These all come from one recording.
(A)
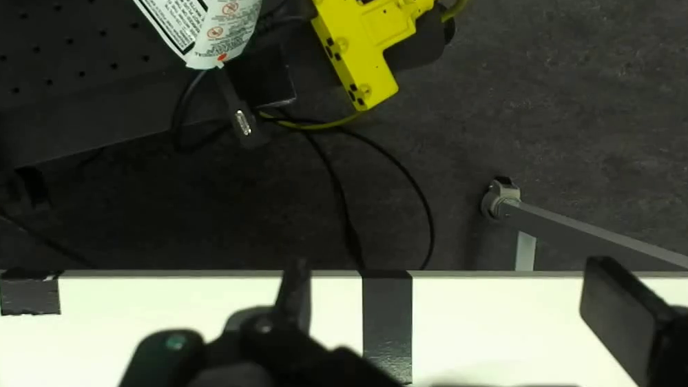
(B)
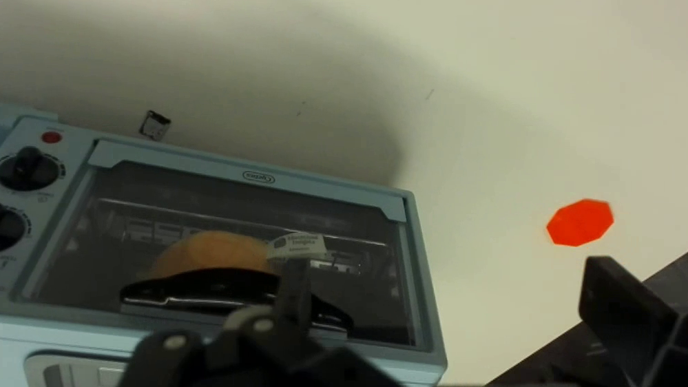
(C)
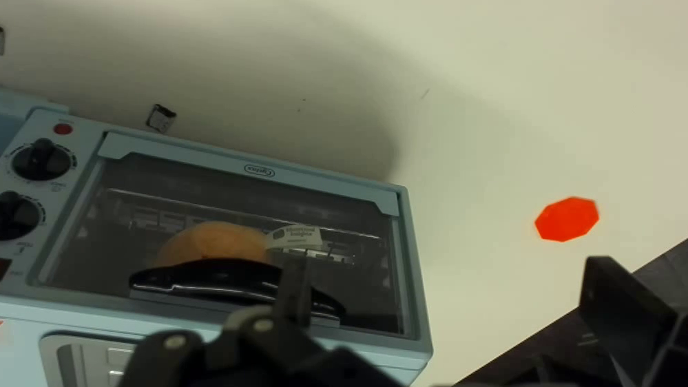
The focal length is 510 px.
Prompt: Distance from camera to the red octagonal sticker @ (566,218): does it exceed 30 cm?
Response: Yes

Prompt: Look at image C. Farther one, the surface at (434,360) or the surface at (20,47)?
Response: The surface at (434,360)

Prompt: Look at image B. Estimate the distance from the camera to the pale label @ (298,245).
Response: Approx. 34.9 cm

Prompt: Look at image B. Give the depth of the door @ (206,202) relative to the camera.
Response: Approx. 36.4 cm

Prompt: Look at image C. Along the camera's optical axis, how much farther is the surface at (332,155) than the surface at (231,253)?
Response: Approx. 13.3 cm

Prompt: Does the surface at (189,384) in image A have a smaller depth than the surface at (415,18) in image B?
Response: Yes

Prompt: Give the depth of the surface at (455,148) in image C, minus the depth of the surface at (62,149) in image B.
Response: 10.4 cm

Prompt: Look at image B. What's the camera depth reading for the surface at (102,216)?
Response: Approx. 33.2 cm

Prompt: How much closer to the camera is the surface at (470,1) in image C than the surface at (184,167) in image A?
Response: 81.2 cm

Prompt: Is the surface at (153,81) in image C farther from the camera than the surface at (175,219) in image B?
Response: Yes

